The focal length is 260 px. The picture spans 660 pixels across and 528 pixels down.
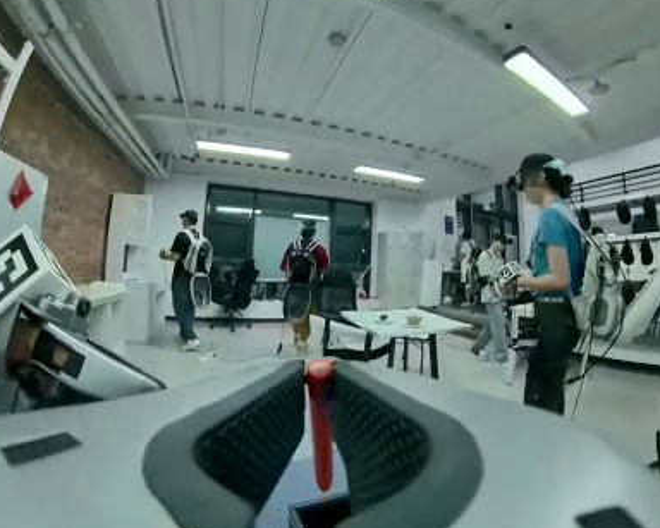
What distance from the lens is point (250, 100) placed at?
235.4 centimetres

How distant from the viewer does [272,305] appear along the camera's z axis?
177.57 inches

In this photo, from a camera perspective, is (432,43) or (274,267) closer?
(432,43)

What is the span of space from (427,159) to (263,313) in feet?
12.077

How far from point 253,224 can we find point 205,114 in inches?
81.75

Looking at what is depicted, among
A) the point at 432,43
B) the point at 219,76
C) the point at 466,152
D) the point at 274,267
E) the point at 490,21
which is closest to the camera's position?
the point at 490,21

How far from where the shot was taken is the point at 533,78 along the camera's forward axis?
134.7cm

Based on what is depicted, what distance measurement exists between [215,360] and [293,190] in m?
2.919

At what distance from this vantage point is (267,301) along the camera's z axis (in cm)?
447.2

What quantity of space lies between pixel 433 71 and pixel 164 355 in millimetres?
3968

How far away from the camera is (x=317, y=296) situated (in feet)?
8.340

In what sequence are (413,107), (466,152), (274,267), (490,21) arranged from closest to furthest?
(490,21)
(413,107)
(466,152)
(274,267)

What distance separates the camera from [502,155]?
338.3 centimetres

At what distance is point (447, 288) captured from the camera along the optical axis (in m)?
5.173

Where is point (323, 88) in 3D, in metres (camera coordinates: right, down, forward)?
(-0.053, -1.721, 2.196)

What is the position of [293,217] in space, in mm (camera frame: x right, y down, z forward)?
(-644, -800, 4407)

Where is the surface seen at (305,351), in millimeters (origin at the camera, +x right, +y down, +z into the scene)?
(-305, 1097, 3192)

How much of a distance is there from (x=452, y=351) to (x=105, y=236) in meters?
4.647

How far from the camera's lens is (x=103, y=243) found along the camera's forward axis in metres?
2.526

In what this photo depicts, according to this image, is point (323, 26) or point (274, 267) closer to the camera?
point (323, 26)

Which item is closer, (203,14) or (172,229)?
(203,14)

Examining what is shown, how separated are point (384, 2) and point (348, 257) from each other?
390.8 cm

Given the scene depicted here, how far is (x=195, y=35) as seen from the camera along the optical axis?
4.638ft
